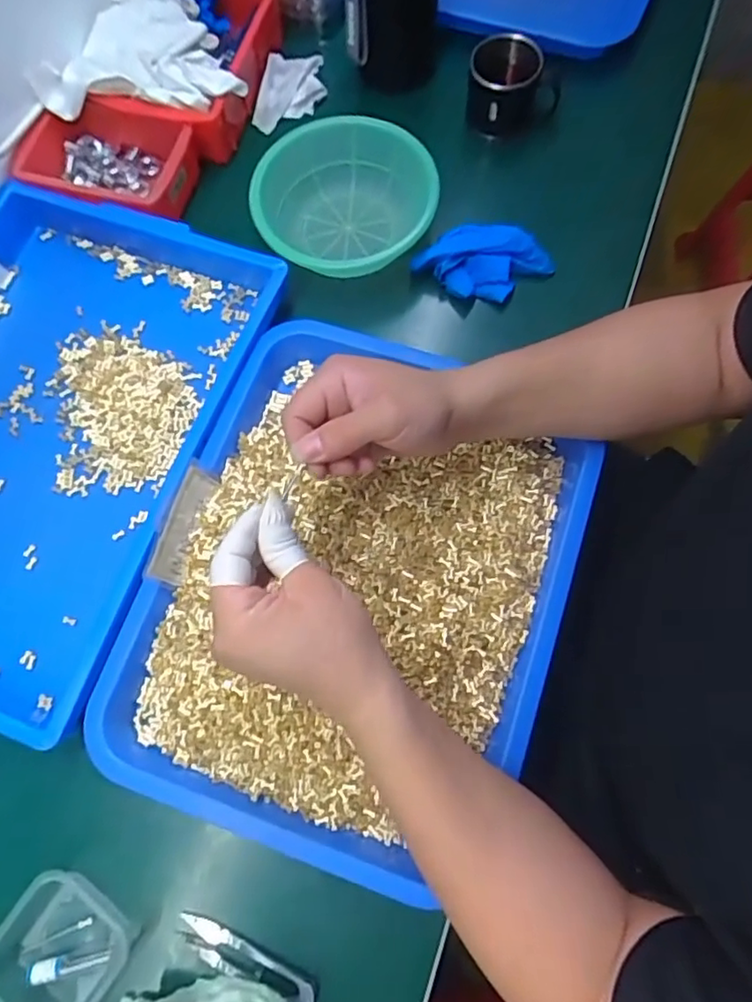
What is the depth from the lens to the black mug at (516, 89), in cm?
56.8
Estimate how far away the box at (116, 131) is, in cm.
56.5
